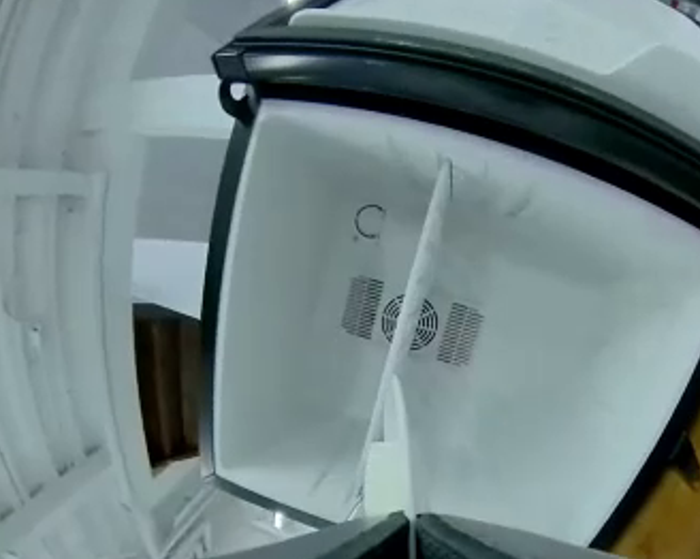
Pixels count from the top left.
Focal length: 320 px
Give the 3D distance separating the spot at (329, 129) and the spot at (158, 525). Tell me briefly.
approx 3659 mm
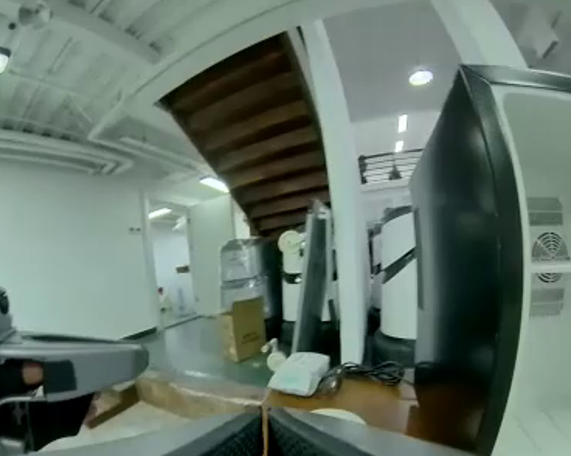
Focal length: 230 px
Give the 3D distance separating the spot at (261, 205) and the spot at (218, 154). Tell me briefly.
approx 1038 mm
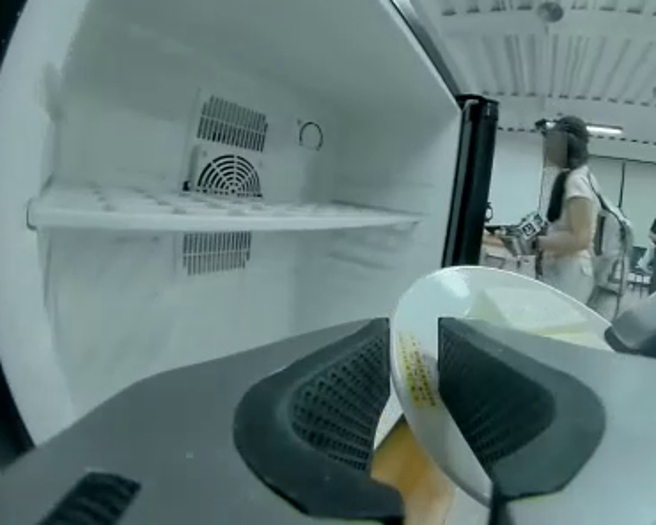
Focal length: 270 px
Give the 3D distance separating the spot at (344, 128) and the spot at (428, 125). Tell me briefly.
approx 139 mm
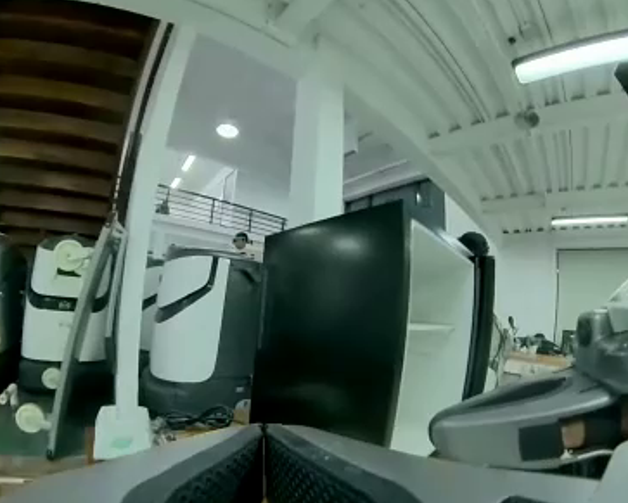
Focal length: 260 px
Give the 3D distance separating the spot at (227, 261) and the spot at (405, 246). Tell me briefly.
approx 1500 mm
